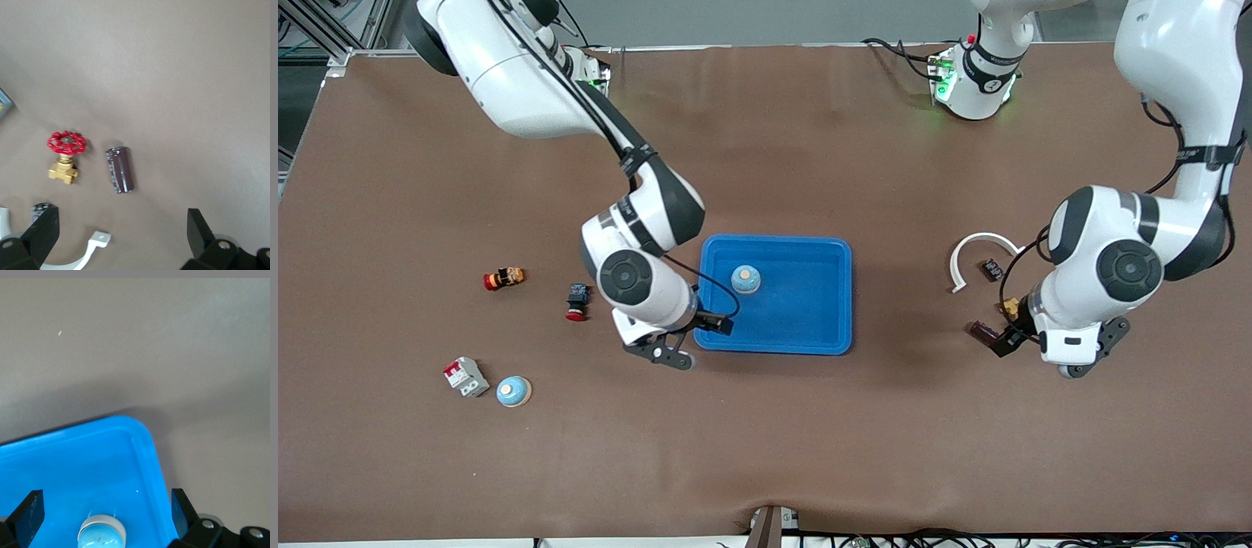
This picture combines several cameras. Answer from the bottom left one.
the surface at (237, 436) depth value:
26.0cm.
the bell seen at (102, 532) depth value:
26.4cm.
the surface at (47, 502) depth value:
28.4cm.
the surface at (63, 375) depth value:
24.8cm.
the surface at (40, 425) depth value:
26.3cm.
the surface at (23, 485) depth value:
27.9cm.
